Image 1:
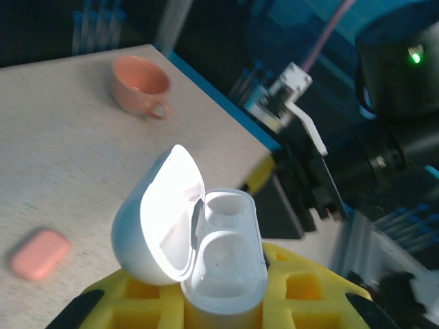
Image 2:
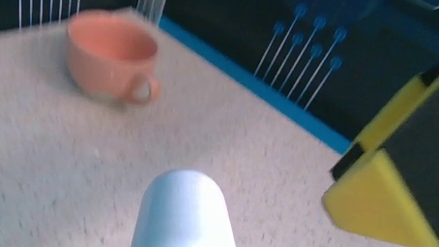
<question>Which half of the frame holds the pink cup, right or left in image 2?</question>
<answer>Left</answer>
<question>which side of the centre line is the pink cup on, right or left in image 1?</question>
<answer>Left</answer>
